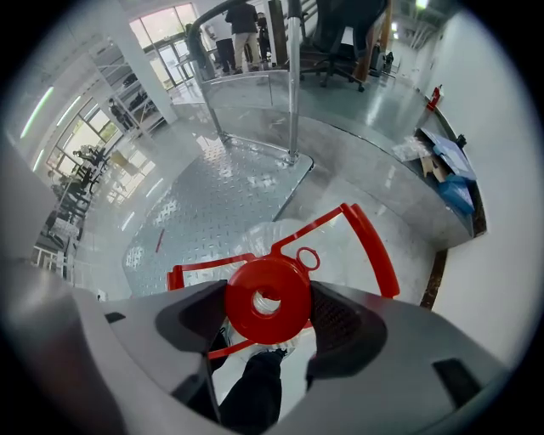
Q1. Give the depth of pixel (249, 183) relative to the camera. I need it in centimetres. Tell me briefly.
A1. It's about 54.6cm away.

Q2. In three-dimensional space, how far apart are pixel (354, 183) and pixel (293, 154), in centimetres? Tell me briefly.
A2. Somewhere around 42.5cm.

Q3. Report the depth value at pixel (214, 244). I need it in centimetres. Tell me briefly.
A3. The depth is 46.0cm.

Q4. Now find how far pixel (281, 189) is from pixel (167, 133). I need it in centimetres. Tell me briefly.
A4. My estimate is 220.9cm.

